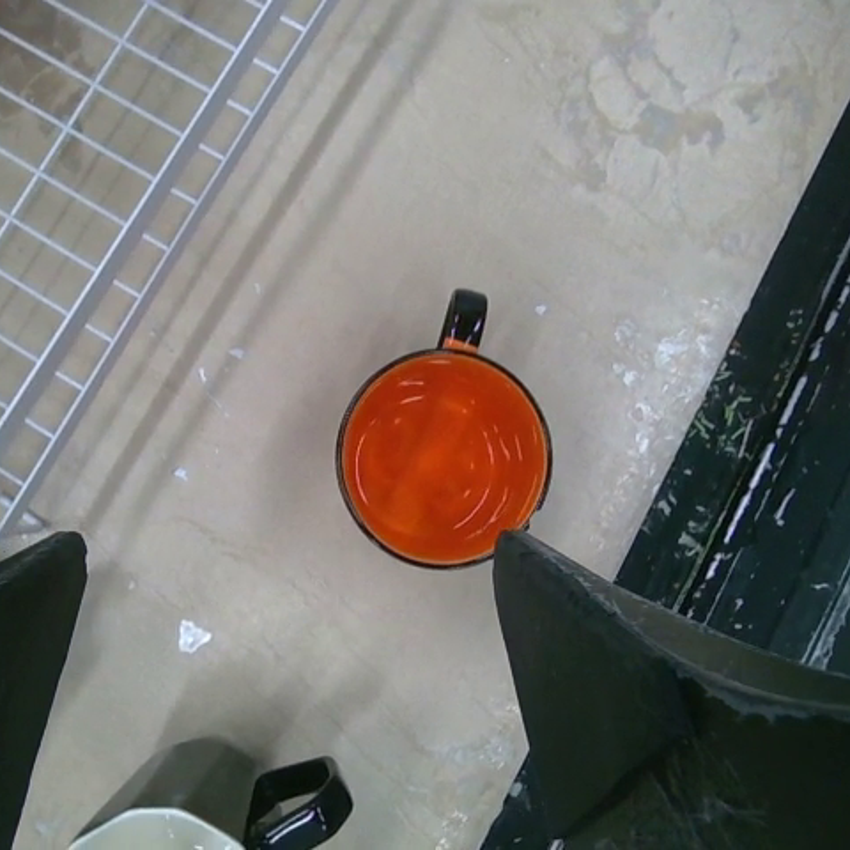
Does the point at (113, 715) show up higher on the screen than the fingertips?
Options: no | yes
no
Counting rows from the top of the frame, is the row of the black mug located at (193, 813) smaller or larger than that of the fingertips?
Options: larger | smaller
larger
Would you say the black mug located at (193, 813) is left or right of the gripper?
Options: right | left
left
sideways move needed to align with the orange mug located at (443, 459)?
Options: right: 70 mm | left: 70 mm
right: 70 mm
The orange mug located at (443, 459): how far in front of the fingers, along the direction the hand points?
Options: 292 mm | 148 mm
148 mm
